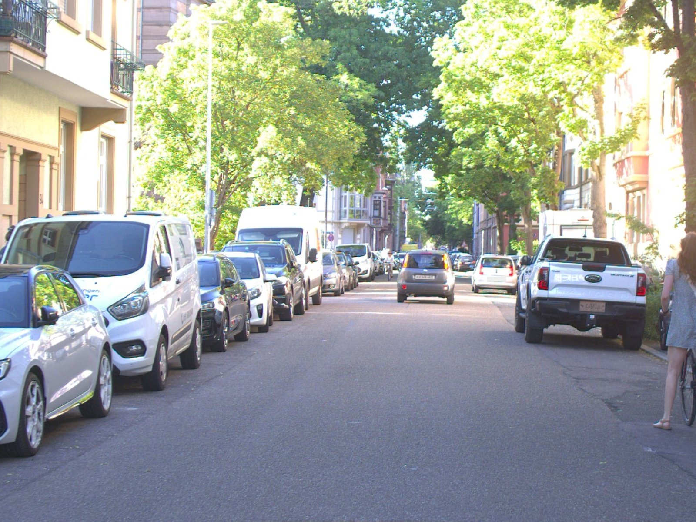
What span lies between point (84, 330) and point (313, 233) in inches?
1040

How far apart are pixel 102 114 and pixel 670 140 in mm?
20860

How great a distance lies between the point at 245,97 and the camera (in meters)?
56.2

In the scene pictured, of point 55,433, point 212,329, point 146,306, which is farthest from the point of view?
point 212,329

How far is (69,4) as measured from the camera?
2530cm

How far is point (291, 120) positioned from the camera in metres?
55.0

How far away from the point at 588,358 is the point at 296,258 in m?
11.1

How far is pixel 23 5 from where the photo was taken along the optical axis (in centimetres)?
2290

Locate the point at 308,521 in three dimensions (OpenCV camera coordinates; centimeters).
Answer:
(-22, 147, 846)

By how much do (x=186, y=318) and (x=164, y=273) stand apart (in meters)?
0.88

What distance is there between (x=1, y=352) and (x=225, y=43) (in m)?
38.7

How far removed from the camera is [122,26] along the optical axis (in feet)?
96.4

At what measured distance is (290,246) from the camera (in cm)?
3354

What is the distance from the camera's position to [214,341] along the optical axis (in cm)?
1953

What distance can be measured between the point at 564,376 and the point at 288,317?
14224mm

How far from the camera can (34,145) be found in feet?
87.2

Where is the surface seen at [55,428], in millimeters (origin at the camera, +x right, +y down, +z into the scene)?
(-2225, 1266, 11312)

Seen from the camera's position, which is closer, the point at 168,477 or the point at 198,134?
the point at 168,477

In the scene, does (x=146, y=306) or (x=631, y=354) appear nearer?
(x=146, y=306)

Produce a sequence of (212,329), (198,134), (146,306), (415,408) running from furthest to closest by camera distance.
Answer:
(198,134), (212,329), (146,306), (415,408)

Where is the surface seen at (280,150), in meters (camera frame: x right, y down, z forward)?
(-2.39, -3.90, 53.15)

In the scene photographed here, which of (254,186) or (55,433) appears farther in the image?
(254,186)

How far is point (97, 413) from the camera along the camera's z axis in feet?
44.4
